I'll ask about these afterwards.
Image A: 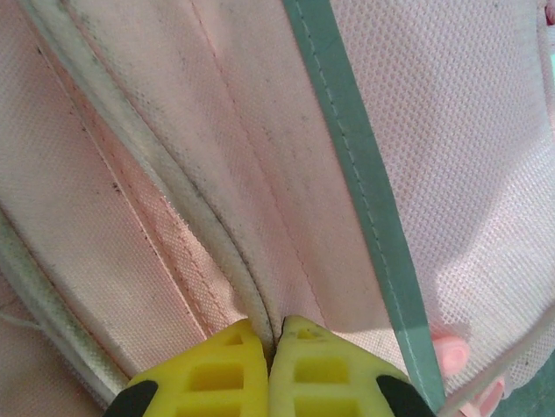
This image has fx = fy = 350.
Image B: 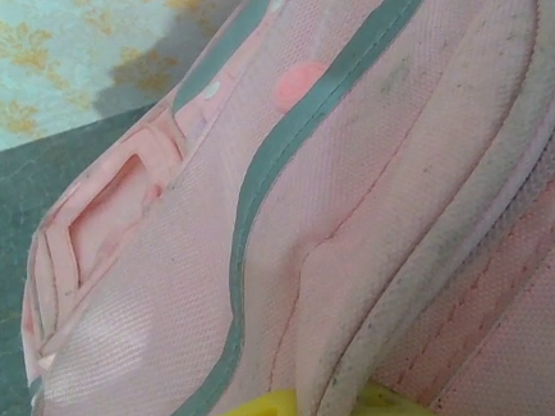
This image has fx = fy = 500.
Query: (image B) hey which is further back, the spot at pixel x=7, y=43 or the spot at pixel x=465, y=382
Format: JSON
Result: {"result": "spot at pixel x=7, y=43"}
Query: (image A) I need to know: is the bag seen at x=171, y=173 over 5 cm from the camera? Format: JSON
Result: {"result": true}
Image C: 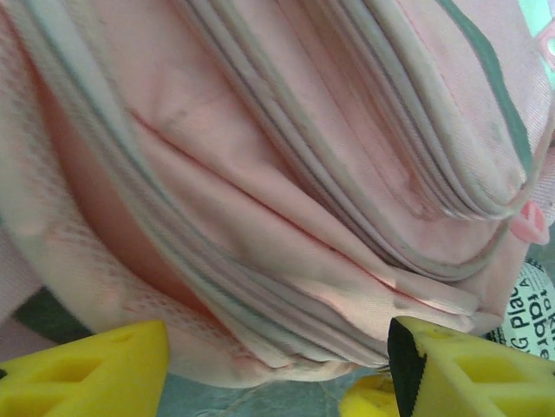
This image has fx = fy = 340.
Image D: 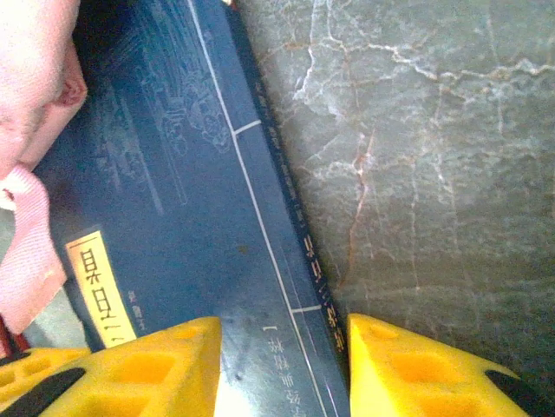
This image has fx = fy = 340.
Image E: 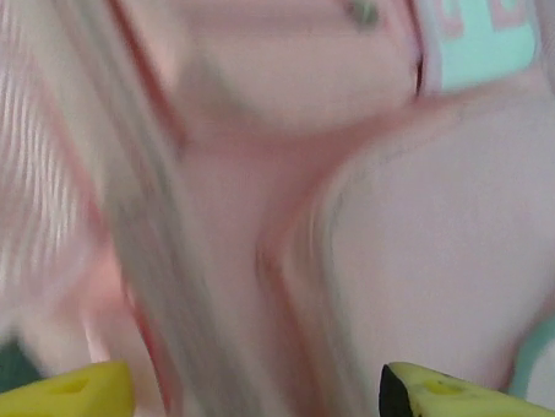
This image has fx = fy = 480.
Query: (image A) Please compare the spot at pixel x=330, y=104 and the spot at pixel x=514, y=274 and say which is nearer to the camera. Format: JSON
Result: {"result": "spot at pixel x=330, y=104"}
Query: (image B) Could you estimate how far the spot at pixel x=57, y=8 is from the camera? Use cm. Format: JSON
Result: {"result_cm": 38.4}
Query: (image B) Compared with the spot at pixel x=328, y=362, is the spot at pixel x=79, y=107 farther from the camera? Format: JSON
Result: {"result": true}
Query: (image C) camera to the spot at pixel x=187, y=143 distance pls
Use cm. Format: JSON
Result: {"result_cm": 9.2}
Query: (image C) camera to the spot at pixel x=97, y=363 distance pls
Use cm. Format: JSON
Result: {"result_cm": 7.1}
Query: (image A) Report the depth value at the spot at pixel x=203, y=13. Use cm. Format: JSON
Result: {"result_cm": 8.0}
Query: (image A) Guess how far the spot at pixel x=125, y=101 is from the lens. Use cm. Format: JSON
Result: {"result_cm": 6.7}
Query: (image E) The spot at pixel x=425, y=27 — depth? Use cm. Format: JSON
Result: {"result_cm": 22.4}
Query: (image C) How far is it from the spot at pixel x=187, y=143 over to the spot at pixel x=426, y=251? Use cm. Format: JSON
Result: {"result_cm": 9.6}
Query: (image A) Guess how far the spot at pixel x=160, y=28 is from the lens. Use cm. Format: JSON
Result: {"result_cm": 7.2}
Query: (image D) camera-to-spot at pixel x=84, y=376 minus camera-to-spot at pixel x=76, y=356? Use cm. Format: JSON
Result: {"result_cm": -9.9}
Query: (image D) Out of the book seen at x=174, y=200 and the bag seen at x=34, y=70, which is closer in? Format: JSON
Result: {"result": "bag"}
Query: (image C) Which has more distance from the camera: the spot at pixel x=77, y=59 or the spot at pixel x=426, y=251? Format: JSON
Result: {"result": "spot at pixel x=426, y=251"}
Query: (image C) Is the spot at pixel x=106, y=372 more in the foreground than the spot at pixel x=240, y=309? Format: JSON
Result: {"result": true}
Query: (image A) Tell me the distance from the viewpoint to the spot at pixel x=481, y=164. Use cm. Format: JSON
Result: {"result_cm": 10.5}
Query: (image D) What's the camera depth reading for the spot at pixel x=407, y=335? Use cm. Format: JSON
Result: {"result_cm": 7.7}
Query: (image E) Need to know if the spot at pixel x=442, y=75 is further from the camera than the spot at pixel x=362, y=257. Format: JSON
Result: {"result": true}
